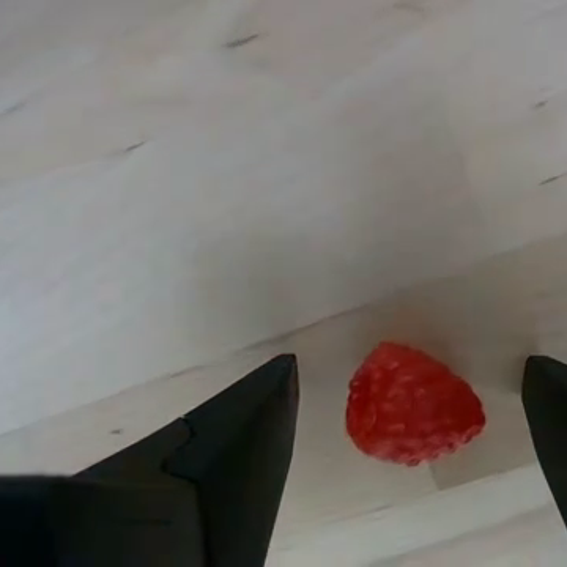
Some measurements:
Shift needed to aim at the bright red strawberry, excluding any forward motion? Answer in a sentence.
Shift it 0.2 centimeters right and 0.0 centimeters down.
